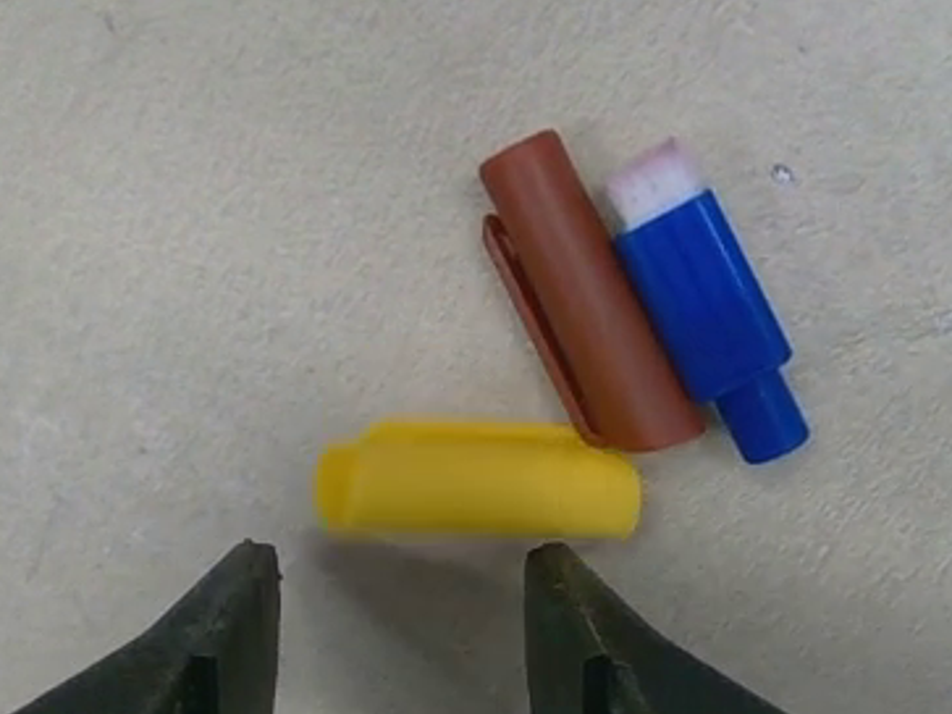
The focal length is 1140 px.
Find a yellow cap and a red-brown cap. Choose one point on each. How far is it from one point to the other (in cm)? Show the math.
Yellow cap: pixel (434, 473), depth ≈ 14.6 cm
Red-brown cap: pixel (633, 413), depth ≈ 14.2 cm
Gap across the image ≈ 2.6 cm
Depth gap = 14.6 − 14.2 = 0.4 cm
Straight-line distance = √(gap across the image² + depth gap²) = √(2.6² + 0.4²) = 2.6 cm
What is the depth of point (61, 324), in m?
0.161
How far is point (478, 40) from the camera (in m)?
0.143
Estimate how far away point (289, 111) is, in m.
0.148
